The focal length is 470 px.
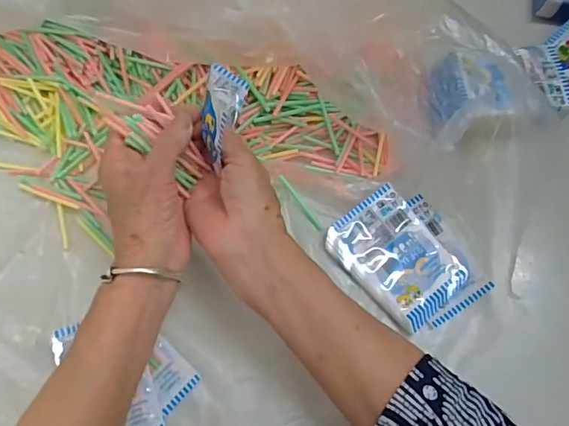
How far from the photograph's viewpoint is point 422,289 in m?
0.39

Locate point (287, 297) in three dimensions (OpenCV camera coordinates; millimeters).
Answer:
(2, 57, 318)

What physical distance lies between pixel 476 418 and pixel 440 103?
24.5cm

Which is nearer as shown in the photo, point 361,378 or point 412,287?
point 361,378

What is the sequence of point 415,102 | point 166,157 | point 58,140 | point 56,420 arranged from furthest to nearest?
1. point 58,140
2. point 415,102
3. point 166,157
4. point 56,420

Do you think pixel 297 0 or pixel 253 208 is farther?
pixel 297 0

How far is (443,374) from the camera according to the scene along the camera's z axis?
297mm

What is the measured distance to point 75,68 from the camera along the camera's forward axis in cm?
47.3

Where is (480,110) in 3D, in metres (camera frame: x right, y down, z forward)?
(0.169, -0.088, 0.396)

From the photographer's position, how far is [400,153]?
1.396ft

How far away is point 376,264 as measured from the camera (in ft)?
1.32

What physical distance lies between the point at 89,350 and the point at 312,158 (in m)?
0.24

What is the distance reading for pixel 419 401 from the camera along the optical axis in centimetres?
28.6

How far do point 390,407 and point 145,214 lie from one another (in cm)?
20.3

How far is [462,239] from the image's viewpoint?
0.41 metres

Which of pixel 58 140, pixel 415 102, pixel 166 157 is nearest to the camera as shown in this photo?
pixel 166 157

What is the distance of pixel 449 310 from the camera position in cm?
39.5

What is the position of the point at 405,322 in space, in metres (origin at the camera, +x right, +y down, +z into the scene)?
(0.100, 0.091, 0.386)

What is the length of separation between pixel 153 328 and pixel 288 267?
104 mm

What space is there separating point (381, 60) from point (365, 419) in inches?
11.17

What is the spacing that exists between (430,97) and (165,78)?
0.25 metres

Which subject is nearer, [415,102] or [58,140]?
[415,102]

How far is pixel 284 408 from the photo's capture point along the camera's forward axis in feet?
1.23
